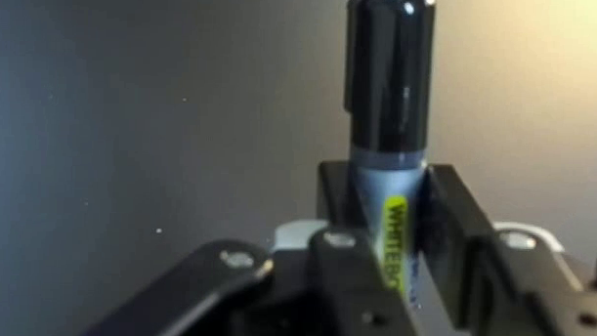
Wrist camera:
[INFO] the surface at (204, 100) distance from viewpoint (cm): 37.5
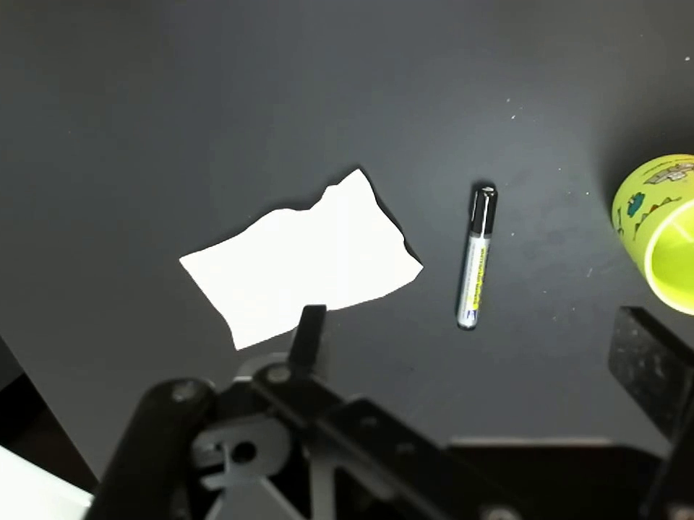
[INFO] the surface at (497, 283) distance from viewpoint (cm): 45.7
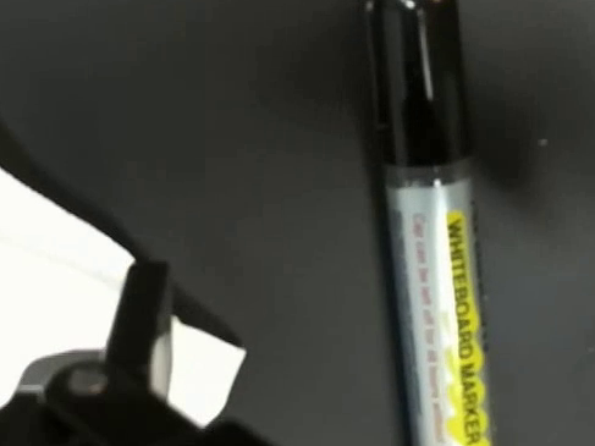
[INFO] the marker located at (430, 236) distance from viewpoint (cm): 19.1
